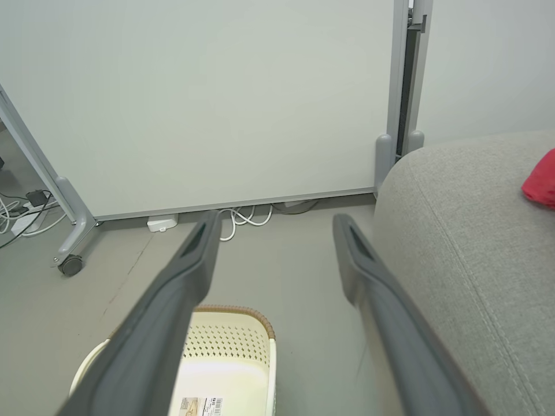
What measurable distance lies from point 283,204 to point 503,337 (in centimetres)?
76.0

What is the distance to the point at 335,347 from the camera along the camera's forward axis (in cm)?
55.9

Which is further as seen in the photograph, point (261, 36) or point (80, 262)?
point (80, 262)

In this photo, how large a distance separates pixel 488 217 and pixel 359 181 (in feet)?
1.771

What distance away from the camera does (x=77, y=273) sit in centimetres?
84.8

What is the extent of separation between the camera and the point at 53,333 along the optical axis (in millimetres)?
687

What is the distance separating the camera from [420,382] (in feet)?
0.177

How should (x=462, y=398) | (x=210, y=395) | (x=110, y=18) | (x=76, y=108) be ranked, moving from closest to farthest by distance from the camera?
1. (x=462, y=398)
2. (x=210, y=395)
3. (x=110, y=18)
4. (x=76, y=108)

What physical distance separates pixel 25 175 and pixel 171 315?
6.883ft

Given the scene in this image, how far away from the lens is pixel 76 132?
2.485 feet

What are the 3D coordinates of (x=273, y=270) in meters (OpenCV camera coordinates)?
(-0.012, 0.163, 0.745)

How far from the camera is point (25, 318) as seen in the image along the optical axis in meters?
0.741

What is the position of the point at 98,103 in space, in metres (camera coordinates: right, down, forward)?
(-0.456, -0.268, 0.705)

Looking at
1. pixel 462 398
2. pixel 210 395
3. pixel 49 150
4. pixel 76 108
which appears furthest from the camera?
pixel 49 150

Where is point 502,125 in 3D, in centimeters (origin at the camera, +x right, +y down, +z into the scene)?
(57.4, -21.1, 69.3)

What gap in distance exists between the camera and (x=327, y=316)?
61.6 cm

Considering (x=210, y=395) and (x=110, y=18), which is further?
(x=110, y=18)

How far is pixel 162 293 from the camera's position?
74mm

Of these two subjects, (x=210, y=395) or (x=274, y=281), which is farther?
(x=274, y=281)

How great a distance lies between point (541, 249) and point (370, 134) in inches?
21.27

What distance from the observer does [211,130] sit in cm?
74.1

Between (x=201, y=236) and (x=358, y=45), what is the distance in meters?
0.658

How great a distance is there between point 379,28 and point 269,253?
1.976 feet
